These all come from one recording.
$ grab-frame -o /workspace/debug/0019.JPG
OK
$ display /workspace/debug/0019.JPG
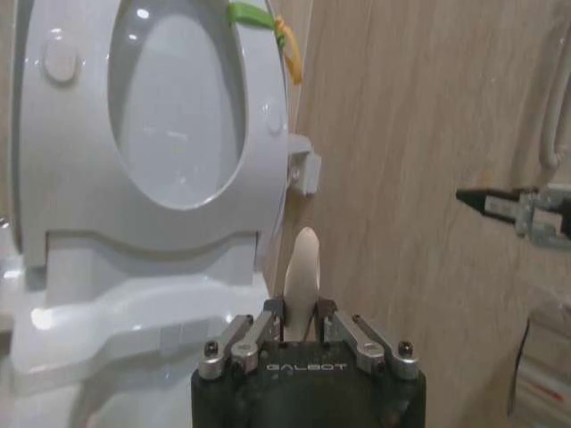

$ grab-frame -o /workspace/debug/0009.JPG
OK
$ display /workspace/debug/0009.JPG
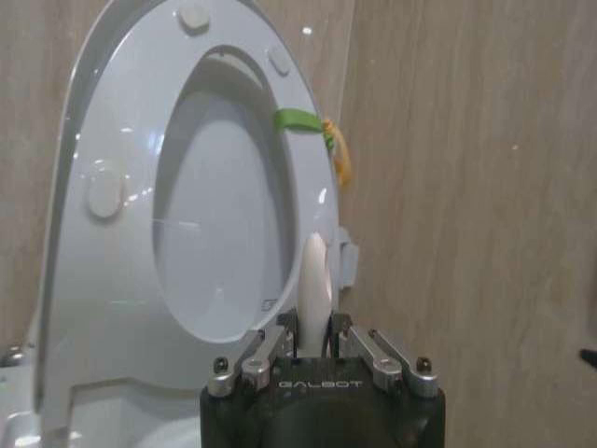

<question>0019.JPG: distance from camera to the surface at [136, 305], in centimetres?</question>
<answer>Approximately 44.8cm.</answer>
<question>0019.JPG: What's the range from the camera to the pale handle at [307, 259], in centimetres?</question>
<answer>Approximately 17.2cm.</answer>
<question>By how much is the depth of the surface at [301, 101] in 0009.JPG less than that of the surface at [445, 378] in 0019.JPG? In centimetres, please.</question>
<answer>10.6cm.</answer>
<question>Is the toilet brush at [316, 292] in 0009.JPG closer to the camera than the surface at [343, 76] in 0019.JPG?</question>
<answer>Yes.</answer>
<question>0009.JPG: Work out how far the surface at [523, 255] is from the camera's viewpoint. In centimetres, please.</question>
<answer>Approximately 55.4cm.</answer>
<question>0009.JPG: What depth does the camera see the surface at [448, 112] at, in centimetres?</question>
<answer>Approximately 69.5cm.</answer>
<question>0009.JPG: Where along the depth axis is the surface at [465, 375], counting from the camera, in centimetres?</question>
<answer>Approximately 61.9cm.</answer>
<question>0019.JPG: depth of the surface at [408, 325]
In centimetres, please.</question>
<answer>Approximately 66.3cm.</answer>
